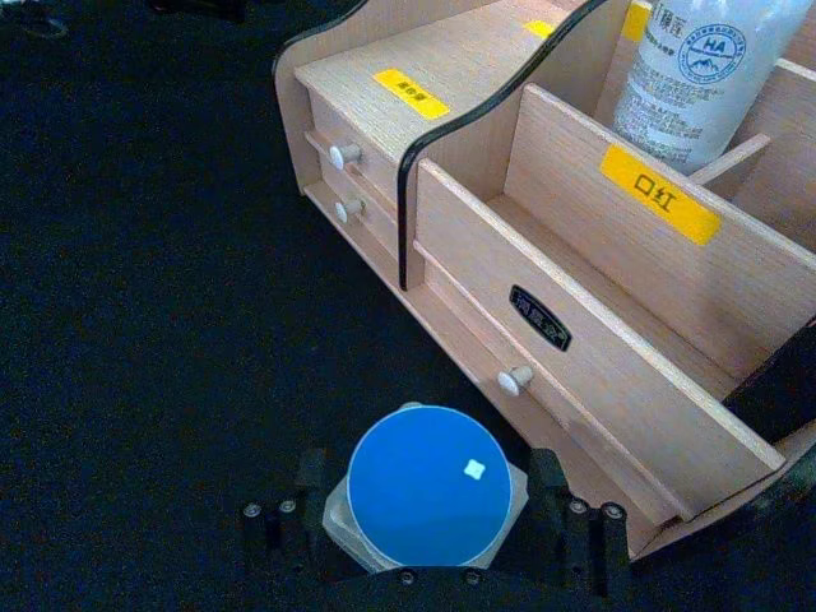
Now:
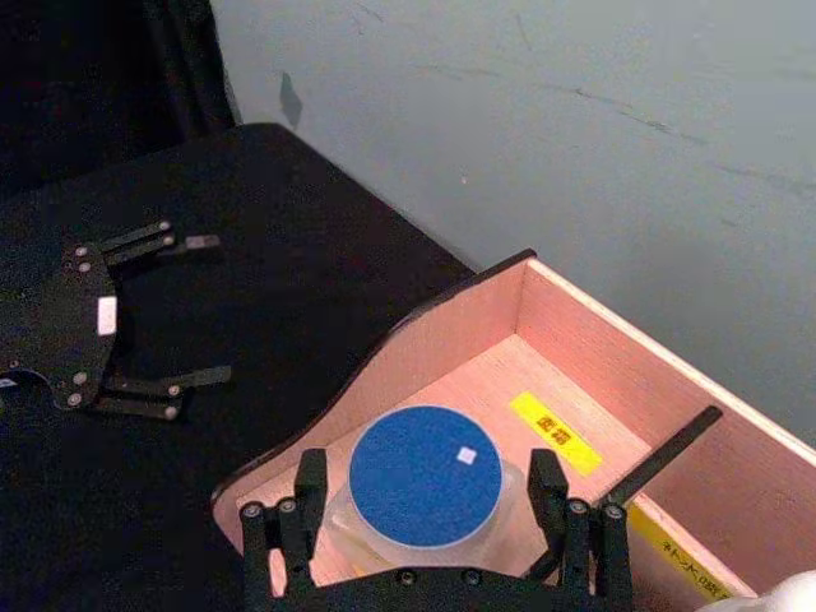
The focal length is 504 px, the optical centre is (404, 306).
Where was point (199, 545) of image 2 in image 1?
[245, 179]
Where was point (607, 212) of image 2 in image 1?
out of view
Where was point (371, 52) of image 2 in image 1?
out of view
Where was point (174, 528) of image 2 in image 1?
[220, 170]
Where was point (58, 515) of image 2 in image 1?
[114, 163]
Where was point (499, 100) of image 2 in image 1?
out of view
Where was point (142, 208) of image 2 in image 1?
out of view
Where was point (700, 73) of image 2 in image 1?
out of view
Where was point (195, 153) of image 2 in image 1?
out of view
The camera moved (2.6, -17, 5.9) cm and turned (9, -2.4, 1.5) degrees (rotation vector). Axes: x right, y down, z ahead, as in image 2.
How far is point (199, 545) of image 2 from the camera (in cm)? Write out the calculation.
Same point in image 1: (245, 179)
Lens distortion: small
With the camera's turn undone = (245, 179) rotated by (-9, 2.4, -1.5) degrees = (270, 265)
Shift in y = 265 - 545 = -280 px
Pixels from centre = 265 - 306 = -41 px
Depth = (focal length * move down - pixels from centre * move ahead) / shift = (504 * (-17) - (-41) * 5.9) / (-280) = (-8568 - (-241.9)) / (-280) = -8326.1 / (-280) = 29.7 cm
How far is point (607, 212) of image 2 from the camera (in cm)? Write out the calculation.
Same point in image 1: out of view, so can't triangulate
Depth by eye ~ 31.7 cm
